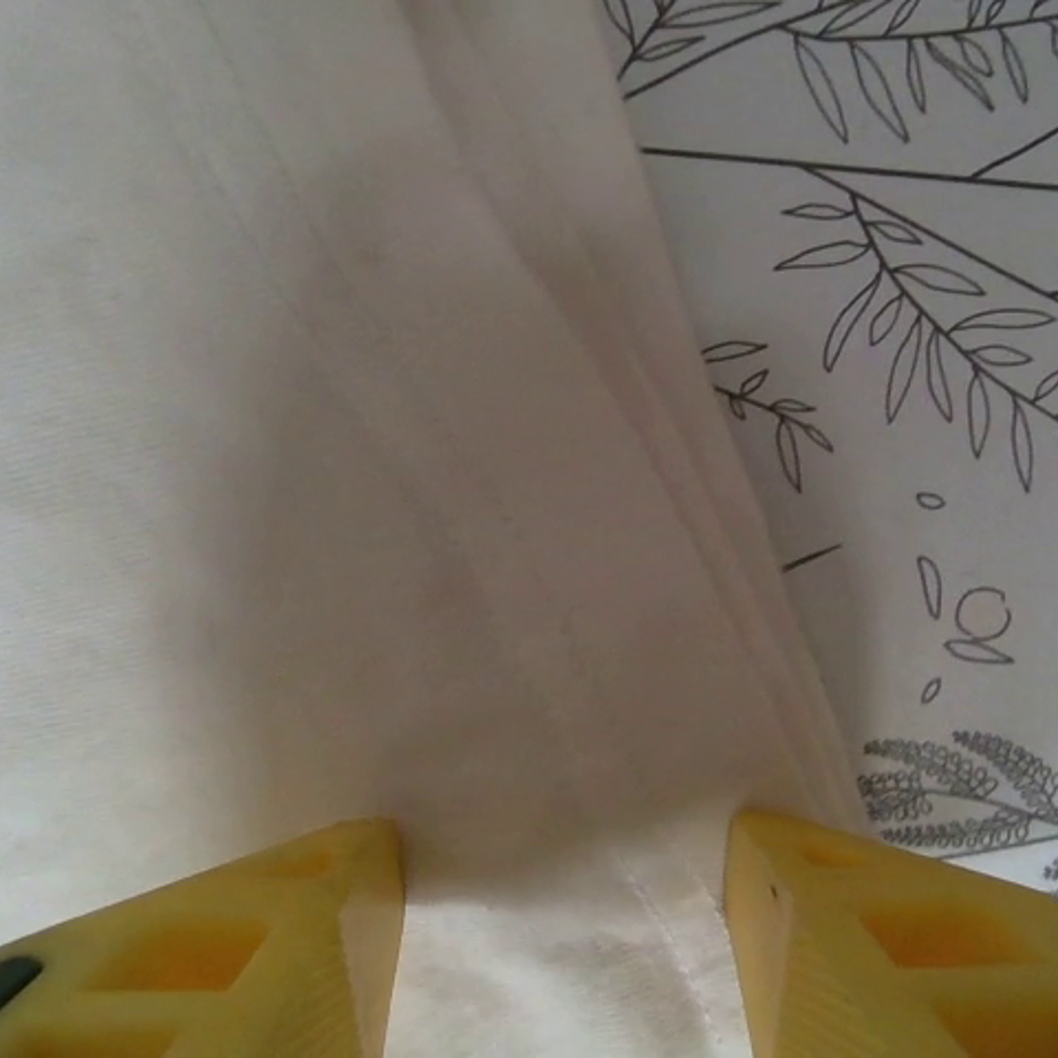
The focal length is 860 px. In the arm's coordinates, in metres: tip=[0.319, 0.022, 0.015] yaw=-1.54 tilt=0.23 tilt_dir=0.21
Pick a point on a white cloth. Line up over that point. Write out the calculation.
White cloth: pixel (296, 490)
Where the gripper would land: (566, 842)
Gap right in the picture: about -0.028 m
Gap up in the picture: about 0.040 m
Picture right, in the arm's axes = (cos(yaw), sin(yaw)) = (cos(-1.54), sin(-1.54)) = (0.031, -1.000)
Picture up, in the arm's axes = (-sin(yaw), cos(yaw)) = (1.000, 0.031)
Move = gap right * picture right + gap up * picture up = -0.028 * (0.031, -1.000) + 0.040 * (1.000, 0.031) = (0.039, 0.029) m
Goal = tip + move = (0.319, 0.022) + (0.039, 0.029) = (0.358, 0.051) m
Length of the move = sqrt(0.039^2 + 0.029^2) = 0.049 m
Lined up before moving (within 0.02 m)? 0.049 >= 0.02, so no
